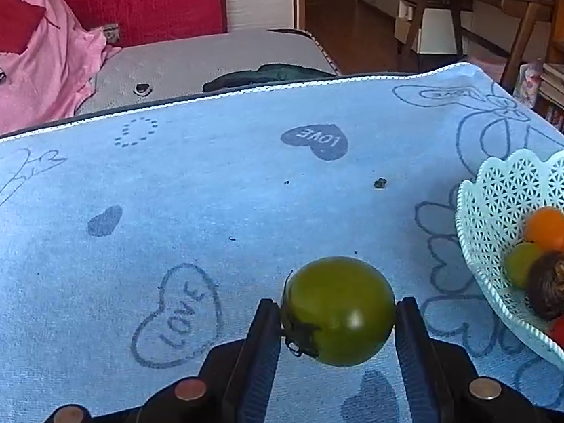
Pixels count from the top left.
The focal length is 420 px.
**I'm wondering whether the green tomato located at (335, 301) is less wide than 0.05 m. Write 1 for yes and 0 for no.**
1

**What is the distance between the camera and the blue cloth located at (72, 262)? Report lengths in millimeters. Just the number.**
265

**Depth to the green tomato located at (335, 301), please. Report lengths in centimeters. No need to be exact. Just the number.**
11

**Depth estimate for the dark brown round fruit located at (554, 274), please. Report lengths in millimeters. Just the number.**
219

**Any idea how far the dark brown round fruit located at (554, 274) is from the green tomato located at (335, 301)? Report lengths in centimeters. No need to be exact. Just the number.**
17

